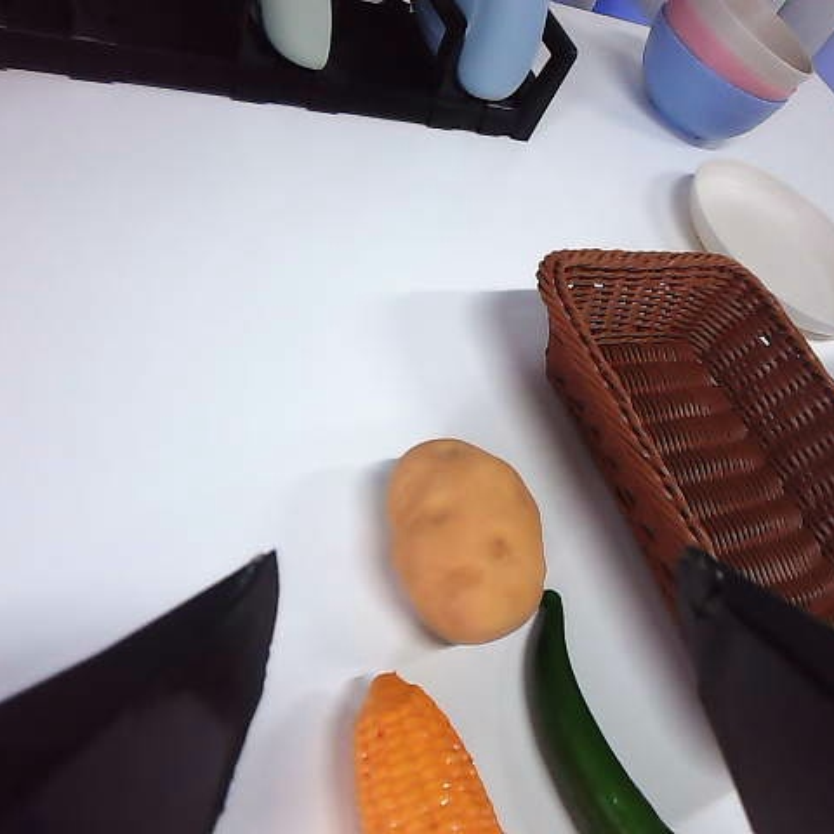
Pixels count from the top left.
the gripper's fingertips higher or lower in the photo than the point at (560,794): higher
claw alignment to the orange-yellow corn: 20 millimeters left, then 130 millimeters down
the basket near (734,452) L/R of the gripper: right
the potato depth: 315 millimeters
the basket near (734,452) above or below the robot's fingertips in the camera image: above
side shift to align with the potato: 6 millimeters left
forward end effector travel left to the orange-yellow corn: 87 millimeters
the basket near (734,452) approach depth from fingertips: 335 millimeters
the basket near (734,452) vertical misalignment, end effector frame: 119 millimeters down
